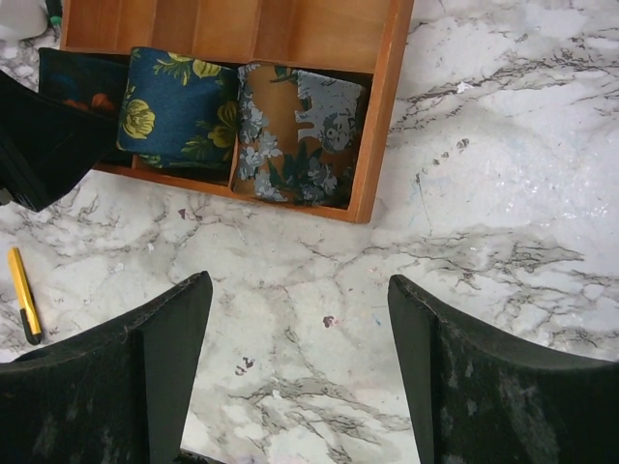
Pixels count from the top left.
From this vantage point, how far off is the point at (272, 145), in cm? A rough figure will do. about 20 cm
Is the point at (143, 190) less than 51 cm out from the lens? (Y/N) Y
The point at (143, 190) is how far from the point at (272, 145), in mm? about 185 mm
